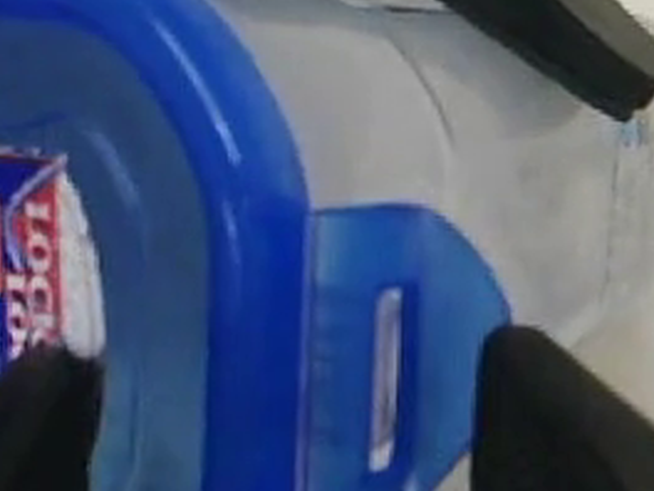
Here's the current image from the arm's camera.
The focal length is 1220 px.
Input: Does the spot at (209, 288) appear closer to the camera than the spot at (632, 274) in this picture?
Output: yes
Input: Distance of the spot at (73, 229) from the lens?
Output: 110 millimeters
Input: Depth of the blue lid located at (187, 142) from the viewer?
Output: 102 millimeters
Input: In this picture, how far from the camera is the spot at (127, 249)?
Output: 108 millimeters
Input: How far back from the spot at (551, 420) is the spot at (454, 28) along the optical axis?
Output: 64 millimeters
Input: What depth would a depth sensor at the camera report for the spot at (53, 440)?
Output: 98 millimeters
